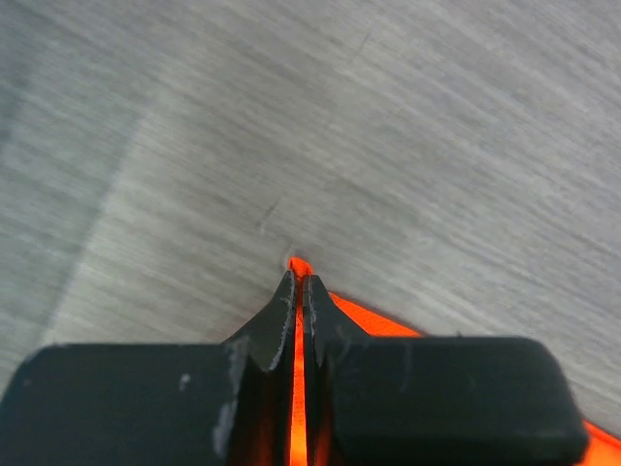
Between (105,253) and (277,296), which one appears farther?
(105,253)

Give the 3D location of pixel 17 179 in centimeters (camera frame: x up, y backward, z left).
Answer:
(2.1, -13.9, 10.8)

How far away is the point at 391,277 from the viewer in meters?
0.16

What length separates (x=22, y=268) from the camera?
14.4 centimetres

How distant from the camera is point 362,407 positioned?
31 mm

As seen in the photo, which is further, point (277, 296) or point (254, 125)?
point (254, 125)

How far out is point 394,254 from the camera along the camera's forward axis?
0.520ft

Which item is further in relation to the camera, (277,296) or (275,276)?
(275,276)

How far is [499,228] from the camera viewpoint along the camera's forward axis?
0.530 feet

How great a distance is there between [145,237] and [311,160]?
0.233 feet

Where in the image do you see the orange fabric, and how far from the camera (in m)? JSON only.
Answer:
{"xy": [374, 318], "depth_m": 0.161}

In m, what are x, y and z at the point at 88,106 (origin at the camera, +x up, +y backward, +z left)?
(0.047, -0.137, 0.081)

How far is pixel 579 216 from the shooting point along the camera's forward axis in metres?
0.16

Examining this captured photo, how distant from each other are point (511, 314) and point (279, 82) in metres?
0.14

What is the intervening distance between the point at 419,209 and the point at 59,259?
0.14m

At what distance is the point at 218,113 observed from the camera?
142mm

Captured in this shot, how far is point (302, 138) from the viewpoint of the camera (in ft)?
0.48

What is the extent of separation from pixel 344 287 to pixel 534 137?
0.10m
